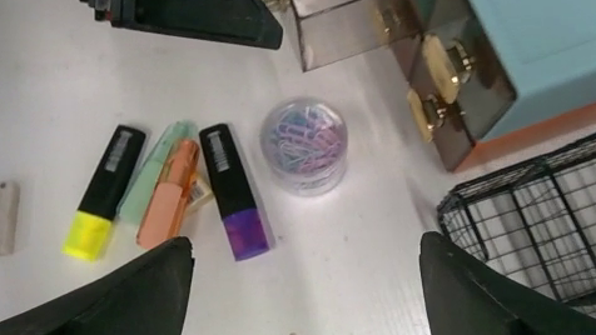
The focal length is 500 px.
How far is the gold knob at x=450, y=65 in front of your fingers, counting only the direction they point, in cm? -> 14cm
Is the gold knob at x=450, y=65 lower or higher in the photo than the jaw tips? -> higher
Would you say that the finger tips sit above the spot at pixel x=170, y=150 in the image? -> no
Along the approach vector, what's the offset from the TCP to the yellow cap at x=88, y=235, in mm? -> 118mm
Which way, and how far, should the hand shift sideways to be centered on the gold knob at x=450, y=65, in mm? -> 75mm to the right
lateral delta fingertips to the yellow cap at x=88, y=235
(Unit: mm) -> 164mm to the left
